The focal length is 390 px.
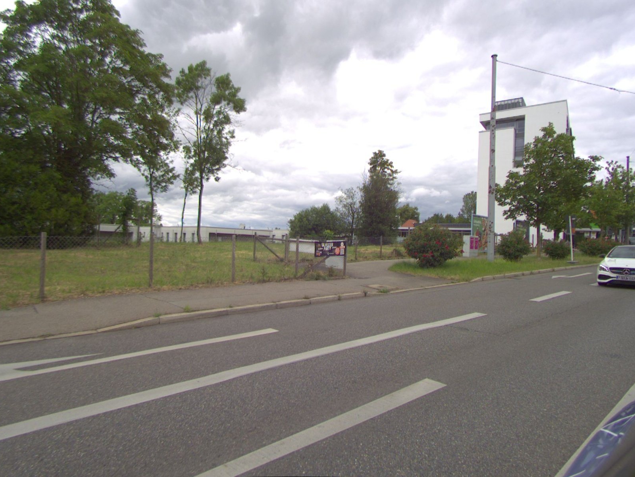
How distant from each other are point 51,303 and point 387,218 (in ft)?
177

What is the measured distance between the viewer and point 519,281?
579 inches

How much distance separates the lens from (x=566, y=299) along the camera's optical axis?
10.5 metres

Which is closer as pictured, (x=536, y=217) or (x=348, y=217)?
(x=536, y=217)

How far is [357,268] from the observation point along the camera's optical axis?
667 inches

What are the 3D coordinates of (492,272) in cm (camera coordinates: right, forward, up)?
(693, 1608, -128)

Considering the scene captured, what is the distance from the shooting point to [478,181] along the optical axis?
2940 inches

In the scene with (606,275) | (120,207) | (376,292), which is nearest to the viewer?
(376,292)

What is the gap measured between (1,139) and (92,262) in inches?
413

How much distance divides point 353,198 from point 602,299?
161 ft

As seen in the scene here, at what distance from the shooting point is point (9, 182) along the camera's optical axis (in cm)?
1931

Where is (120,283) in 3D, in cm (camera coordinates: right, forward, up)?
(-467, 913, -102)

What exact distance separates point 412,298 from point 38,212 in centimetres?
1949

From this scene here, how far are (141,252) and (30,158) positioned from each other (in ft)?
25.8

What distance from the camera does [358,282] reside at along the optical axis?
40.8 feet

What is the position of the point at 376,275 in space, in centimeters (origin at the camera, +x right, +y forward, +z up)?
(223, 1515, -134)

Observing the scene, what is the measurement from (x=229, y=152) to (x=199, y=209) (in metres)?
5.41

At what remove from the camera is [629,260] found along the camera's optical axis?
13.9 m

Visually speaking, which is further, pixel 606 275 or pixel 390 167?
pixel 390 167

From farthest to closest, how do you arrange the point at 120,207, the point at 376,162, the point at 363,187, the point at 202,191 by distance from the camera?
the point at 376,162 > the point at 363,187 > the point at 202,191 > the point at 120,207

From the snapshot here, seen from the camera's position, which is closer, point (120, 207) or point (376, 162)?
point (120, 207)

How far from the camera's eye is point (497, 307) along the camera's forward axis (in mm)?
9012

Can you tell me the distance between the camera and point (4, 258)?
1438cm
